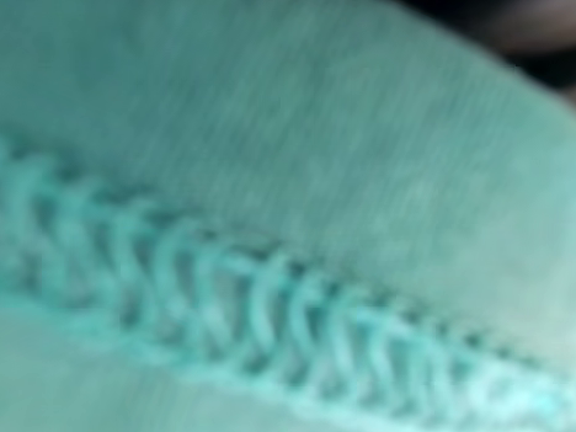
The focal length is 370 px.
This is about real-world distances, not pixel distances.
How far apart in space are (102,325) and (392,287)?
4.0cm

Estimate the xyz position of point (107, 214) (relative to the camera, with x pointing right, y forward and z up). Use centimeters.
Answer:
(-2.3, 4.7, 0.0)

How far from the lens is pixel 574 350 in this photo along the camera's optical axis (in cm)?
6.2

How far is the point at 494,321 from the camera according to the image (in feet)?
0.191

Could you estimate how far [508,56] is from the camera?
63 millimetres

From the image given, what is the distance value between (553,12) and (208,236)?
0.062 m

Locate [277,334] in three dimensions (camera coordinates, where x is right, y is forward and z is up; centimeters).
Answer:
(-0.1, 5.0, -1.6)

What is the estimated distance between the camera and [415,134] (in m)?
0.053

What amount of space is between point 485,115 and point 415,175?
0.014m

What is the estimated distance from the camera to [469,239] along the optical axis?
0.055 m

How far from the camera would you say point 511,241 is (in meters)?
0.057

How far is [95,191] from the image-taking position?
0.048m

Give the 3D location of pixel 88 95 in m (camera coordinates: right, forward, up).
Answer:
(-0.026, 0.049, 0.016)

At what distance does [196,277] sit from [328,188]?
0.070 feet

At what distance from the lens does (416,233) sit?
2.12 inches

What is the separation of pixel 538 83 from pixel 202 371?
71 millimetres

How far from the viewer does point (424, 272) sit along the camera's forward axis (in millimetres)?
55
